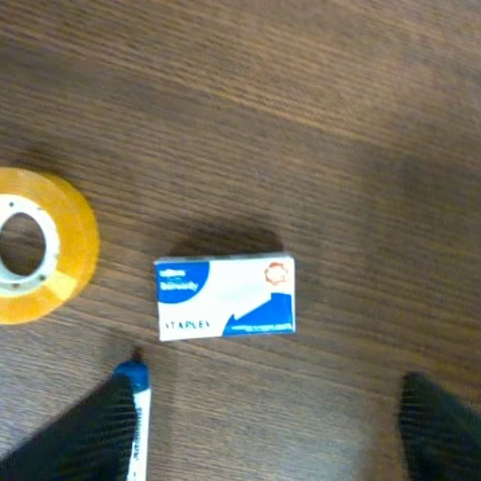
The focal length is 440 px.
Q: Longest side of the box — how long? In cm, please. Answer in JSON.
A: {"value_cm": 5}
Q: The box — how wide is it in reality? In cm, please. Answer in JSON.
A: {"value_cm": 3}
